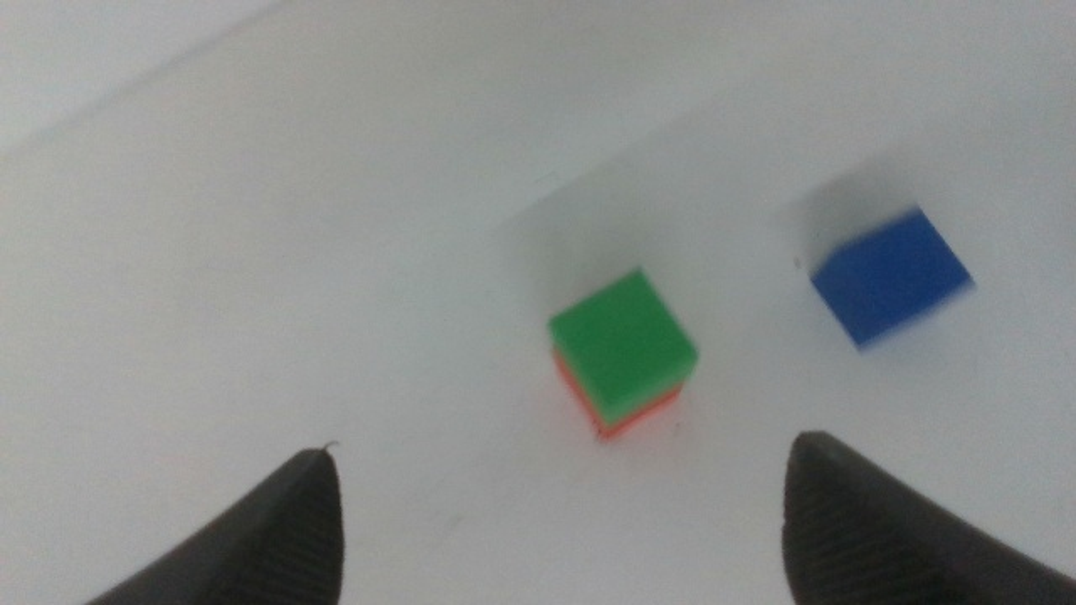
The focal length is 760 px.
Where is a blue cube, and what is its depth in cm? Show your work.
Location: (895, 271)
Edges: (831, 310), (944, 243)
Span in the image = sqrt((944 - 831)^2 + (310 - 243)^2) = 131 px
True span: about 6.6 cm
Depth = focal length * true span / span in the image = 760 * 6.6 / 131 = 38.3 cm
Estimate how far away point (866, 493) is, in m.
0.095
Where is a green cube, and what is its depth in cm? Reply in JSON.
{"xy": [626, 353], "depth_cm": 33.0}
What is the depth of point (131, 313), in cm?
46.7
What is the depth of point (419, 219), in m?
0.475
